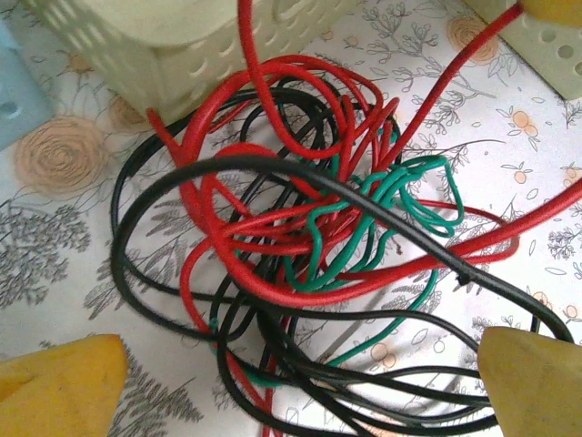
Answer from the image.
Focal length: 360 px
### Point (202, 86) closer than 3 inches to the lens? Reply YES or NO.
NO.

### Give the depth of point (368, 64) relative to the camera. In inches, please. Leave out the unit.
8.5

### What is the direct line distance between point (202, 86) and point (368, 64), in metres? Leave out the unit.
0.117

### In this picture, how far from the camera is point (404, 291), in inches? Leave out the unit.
7.1

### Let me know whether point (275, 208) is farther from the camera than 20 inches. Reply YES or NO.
NO.

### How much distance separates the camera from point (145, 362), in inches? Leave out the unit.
5.8

